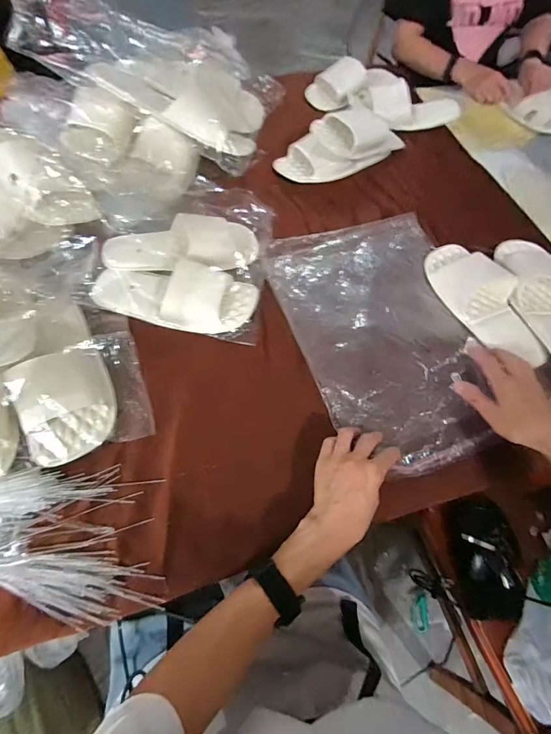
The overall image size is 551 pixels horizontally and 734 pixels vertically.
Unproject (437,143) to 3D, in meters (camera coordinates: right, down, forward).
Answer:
(0.351, -0.483, 0.788)

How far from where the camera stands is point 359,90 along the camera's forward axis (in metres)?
0.829

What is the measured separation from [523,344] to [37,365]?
65.8 centimetres

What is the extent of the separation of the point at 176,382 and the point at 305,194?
1.442 feet

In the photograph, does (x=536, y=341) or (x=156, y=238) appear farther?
(x=156, y=238)

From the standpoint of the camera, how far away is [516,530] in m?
0.707

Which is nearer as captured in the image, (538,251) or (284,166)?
(538,251)

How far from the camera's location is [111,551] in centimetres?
39.3

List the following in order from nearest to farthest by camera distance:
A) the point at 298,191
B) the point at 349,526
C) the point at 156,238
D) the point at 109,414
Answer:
the point at 349,526, the point at 109,414, the point at 156,238, the point at 298,191

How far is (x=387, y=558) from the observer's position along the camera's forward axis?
3.582ft

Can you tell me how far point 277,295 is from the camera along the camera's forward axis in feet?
1.765

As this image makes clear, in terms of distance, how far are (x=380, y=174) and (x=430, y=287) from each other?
30.6 centimetres

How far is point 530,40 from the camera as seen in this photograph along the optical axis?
112.7 centimetres

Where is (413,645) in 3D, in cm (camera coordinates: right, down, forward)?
(38.6, 77.6, 101.7)

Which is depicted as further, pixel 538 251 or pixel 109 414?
pixel 538 251

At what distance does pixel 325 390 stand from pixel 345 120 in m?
0.510

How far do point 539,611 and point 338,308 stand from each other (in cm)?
63.1

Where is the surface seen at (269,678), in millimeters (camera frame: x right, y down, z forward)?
(-7, 369, 432)

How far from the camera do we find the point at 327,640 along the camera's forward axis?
49.6cm

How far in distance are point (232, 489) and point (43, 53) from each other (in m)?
0.677

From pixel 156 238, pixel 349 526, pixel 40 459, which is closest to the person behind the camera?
pixel 349 526

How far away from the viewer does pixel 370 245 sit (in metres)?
0.597

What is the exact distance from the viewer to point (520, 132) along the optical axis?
100.8 centimetres
